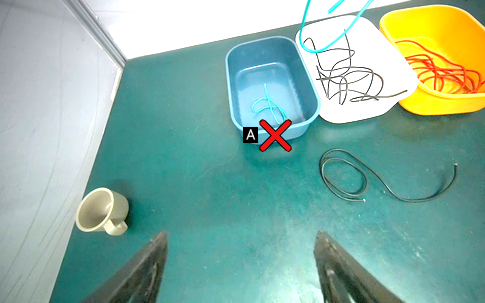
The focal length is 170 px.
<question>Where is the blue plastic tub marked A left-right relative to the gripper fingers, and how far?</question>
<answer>Close to 7.0 centimeters right.</answer>
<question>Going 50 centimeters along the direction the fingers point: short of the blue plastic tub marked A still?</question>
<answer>no</answer>
